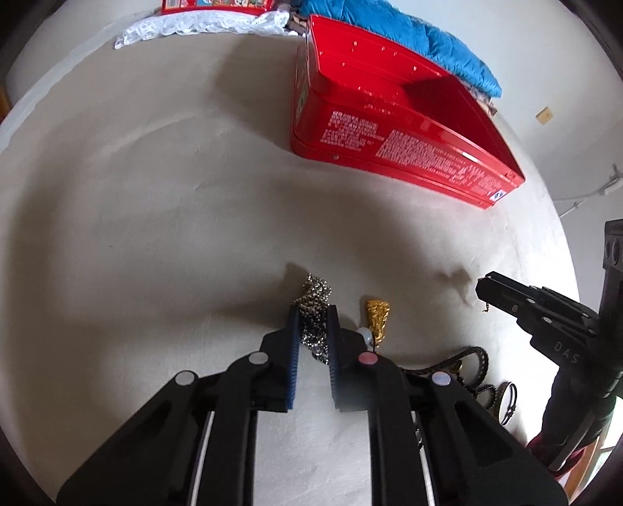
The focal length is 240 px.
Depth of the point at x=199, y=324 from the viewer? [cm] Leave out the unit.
10.9

